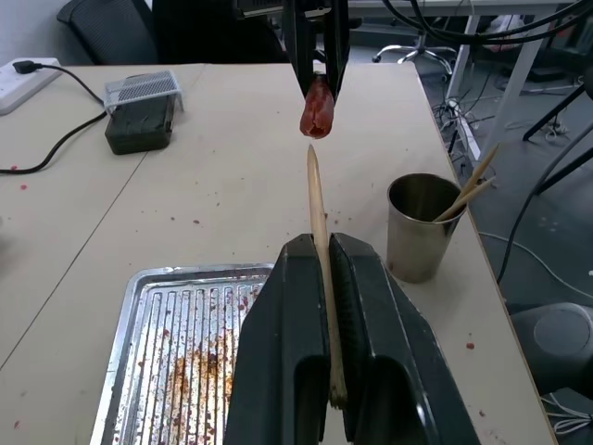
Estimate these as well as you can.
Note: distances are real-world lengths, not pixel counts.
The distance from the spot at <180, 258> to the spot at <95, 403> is 5.6 in.
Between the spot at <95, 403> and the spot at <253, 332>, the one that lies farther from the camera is the spot at <95, 403>.
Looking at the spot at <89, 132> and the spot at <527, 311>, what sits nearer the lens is the spot at <527, 311>.
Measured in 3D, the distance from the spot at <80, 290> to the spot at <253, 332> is 13.3 in.
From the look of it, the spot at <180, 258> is 14.2 in from the camera.
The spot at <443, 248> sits 12.3 in from the camera.
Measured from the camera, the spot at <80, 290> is 13.3 in away.
